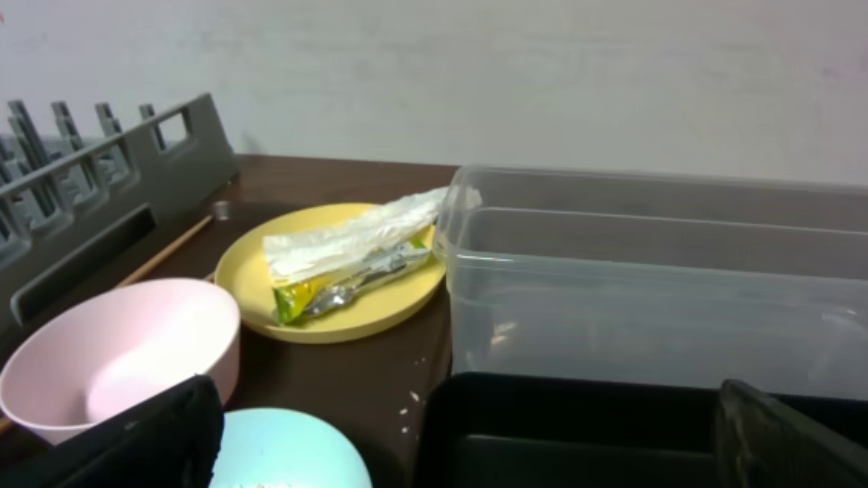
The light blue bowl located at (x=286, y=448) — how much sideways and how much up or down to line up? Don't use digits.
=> nine centimetres to the left / thirteen centimetres down
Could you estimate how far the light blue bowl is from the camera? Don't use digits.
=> twenty-five centimetres
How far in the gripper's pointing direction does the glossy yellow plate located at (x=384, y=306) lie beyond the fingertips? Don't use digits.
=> twenty-five centimetres
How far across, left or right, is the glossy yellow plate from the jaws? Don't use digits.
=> six centimetres to the left
